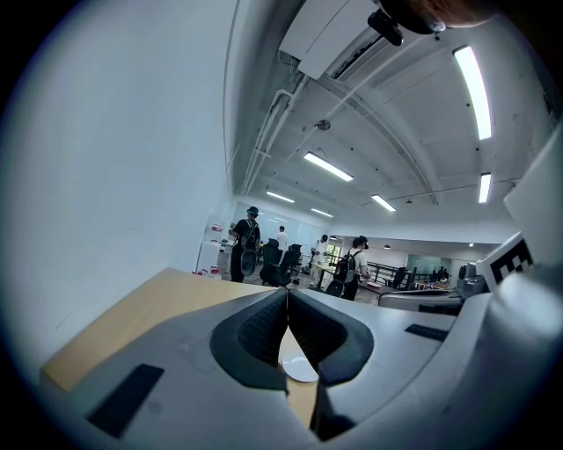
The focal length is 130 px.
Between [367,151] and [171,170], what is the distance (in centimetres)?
335.1

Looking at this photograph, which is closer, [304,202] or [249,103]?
[249,103]

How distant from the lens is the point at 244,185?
3.923 metres

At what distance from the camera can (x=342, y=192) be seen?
4686 mm

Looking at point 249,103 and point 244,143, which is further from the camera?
point 244,143

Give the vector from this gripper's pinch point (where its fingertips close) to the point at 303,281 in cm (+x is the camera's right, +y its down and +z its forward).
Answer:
(60.8, 172.7, 378.9)

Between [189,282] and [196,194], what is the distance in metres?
0.785

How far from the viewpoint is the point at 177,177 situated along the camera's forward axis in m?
0.653

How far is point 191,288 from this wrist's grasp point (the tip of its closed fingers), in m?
0.842

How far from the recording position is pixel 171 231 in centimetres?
77.2

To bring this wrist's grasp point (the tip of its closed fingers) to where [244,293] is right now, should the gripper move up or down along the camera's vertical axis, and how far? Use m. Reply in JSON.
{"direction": "down", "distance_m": 0.423}

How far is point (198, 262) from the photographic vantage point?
1.765m

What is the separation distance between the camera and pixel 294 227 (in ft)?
15.778

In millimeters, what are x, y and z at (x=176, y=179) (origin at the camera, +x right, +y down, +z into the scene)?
(-641, -269, 649)

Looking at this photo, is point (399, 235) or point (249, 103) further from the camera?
point (399, 235)

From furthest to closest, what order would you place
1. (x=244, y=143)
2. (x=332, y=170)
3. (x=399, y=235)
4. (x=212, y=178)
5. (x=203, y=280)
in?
(x=399, y=235) → (x=244, y=143) → (x=332, y=170) → (x=212, y=178) → (x=203, y=280)

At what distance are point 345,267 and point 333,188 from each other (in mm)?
3624

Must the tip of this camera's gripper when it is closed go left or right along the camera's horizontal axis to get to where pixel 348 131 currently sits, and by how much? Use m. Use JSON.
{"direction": "right", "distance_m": 1.267}

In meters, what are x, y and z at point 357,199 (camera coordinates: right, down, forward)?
(2.830, -0.967, 4.623)

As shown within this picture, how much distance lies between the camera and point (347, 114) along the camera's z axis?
5.879 feet

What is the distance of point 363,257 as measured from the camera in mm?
1678

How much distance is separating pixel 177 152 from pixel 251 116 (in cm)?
230.7

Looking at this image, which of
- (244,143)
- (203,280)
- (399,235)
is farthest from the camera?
(399,235)

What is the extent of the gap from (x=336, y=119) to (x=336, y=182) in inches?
94.36

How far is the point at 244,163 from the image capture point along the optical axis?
380.8cm

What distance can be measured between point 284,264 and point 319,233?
2.652m

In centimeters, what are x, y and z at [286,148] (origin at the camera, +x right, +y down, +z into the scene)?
(8.5, -205.2, 327.2)
